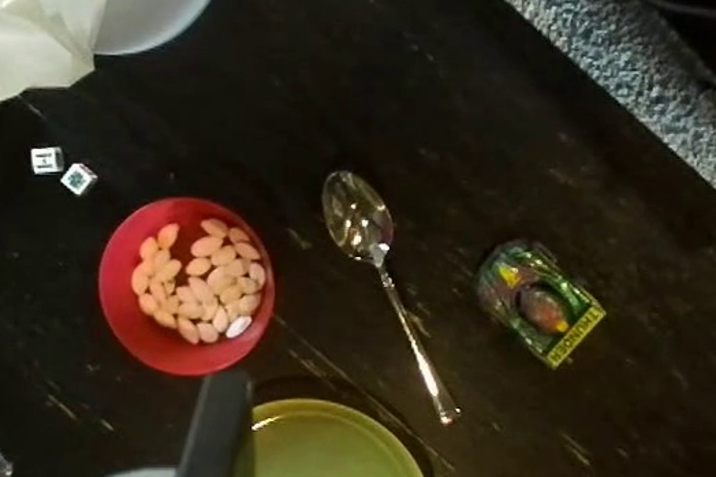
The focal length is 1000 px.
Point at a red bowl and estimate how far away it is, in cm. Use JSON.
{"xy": [150, 342], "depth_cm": 72.2}
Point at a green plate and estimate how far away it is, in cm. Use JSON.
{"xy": [327, 472], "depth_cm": 73.2}
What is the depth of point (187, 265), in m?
0.718
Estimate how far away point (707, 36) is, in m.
0.929
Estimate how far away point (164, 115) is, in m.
0.706
